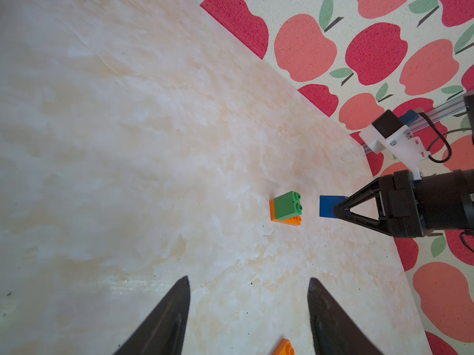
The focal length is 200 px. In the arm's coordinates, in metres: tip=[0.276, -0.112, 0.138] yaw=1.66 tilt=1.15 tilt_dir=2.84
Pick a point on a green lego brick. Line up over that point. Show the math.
Green lego brick: at (287, 202)
Going straight down, the gripper lands at: (156, 292)
Gap right in the image: about 0.151 m
Gap up in the image: about 0.110 m
Image right, in the arm's axes = (cos(yaw), sin(yaw)) = (cos(1.66), sin(1.66)) = (-0.089, 0.996)
Image up, in the arm's axes = (-sin(yaw), cos(yaw)) = (-0.996, -0.089)
Move = gap right * image right + gap up * image up = 0.151 * (-0.089, 0.996) + 0.110 * (-0.996, -0.089) = (-0.123, 0.141) m
New position = tip + move = (0.276, -0.112) + (-0.123, 0.141) = (0.153, 0.029) m
Distance to move = sqrt((-0.123)^2 + 0.141^2) = 0.187 m
Lined up before moving (within 0.02 m)? 0.187 >= 0.02, so no
